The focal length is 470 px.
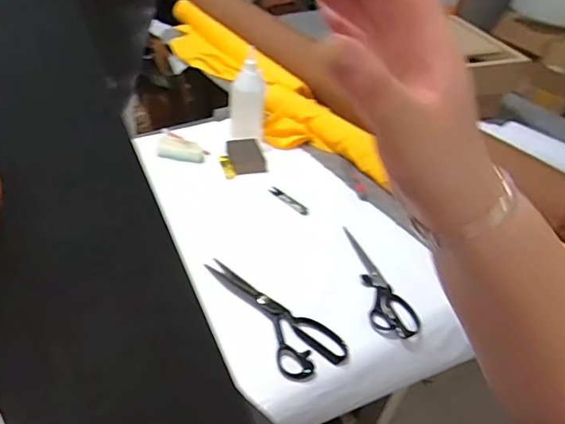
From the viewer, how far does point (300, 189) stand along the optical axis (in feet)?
2.997

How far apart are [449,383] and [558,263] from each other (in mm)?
550

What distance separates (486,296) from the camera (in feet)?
1.081

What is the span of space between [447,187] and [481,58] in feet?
3.317

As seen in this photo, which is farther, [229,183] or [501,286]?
[229,183]

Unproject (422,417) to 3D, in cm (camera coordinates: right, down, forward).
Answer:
(24.5, 36.4, 83.4)

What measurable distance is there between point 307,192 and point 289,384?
0.409 meters

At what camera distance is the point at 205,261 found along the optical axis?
0.742 metres

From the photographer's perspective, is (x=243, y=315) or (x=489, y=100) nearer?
(x=243, y=315)

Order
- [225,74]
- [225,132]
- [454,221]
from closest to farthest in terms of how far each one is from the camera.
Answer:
[454,221], [225,132], [225,74]

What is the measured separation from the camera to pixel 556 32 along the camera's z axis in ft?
6.539

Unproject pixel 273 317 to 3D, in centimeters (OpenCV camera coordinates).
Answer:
(-1.4, 15.2, 66.3)

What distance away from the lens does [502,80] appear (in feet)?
3.766

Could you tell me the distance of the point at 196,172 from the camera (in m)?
0.959

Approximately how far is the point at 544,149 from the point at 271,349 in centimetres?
76.2

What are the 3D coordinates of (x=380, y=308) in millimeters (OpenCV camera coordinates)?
(143, 144, 707)

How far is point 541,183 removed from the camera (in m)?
0.869

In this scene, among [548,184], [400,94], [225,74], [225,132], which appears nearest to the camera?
[400,94]

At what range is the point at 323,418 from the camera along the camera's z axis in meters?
0.578

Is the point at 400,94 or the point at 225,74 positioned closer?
the point at 400,94

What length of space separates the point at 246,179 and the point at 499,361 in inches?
26.09

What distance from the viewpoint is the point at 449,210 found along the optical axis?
288 millimetres

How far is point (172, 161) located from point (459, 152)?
765 millimetres
